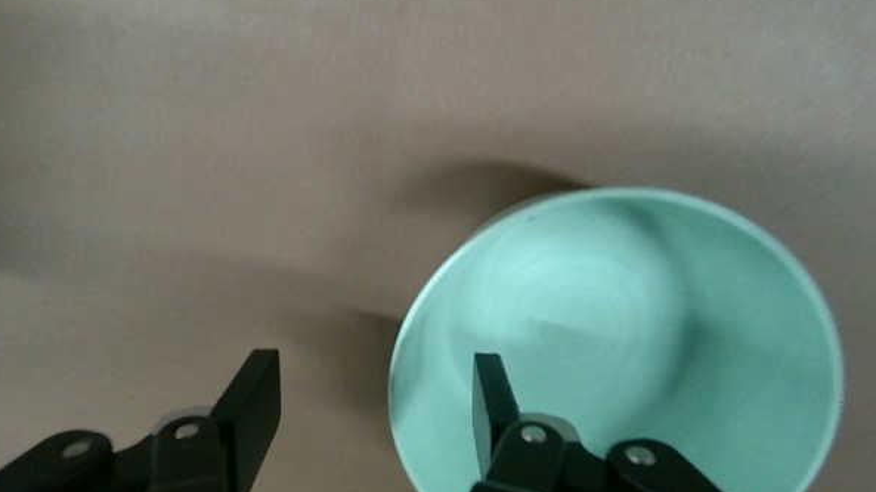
Depth aside, aligning with the mint-green bowl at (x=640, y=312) needs a move of 88 mm to the right and 16 mm up.
Along the tool axis, the mint-green bowl sits beyond the tool tip by 31 mm.
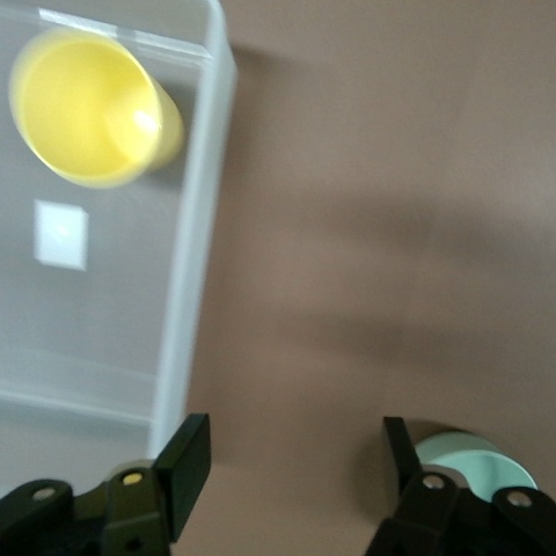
Depth aside, aligning with the yellow cup needs a move of 145 mm to the left and 162 mm up.
Along the tool axis, the yellow cup sits beyond the tool tip by 151 mm.
